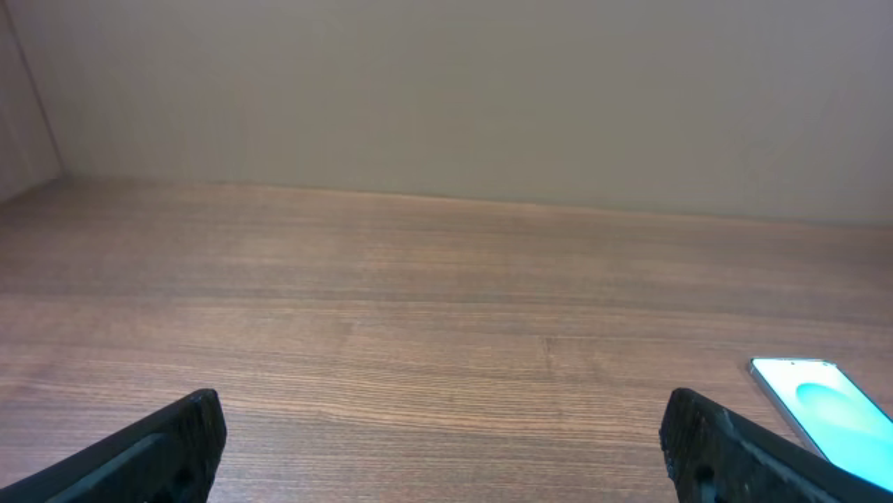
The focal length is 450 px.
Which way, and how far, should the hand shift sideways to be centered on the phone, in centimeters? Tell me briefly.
That's 27.3 centimeters to the right.
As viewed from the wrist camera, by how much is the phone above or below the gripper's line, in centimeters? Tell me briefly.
About 17.1 centimeters down.
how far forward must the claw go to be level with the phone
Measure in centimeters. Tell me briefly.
15.5 centimeters more.
